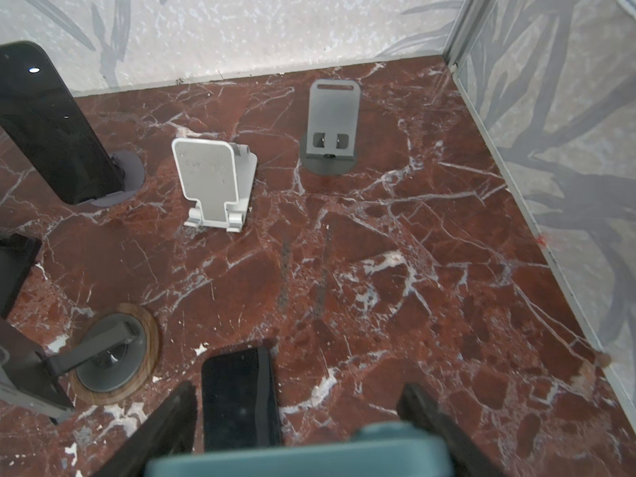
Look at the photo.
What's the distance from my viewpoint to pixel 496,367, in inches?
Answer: Depth: 11.4 inches.
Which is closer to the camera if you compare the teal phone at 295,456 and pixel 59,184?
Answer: The teal phone at 295,456 is closest.
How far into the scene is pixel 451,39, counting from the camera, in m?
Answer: Estimated at 0.491 metres.
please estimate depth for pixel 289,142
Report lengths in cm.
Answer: Around 39.1 centimetres.
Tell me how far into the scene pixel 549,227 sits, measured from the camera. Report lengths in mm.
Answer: Close to 396 millimetres.
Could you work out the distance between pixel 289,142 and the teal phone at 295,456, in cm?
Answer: The distance is about 38.0 centimetres.
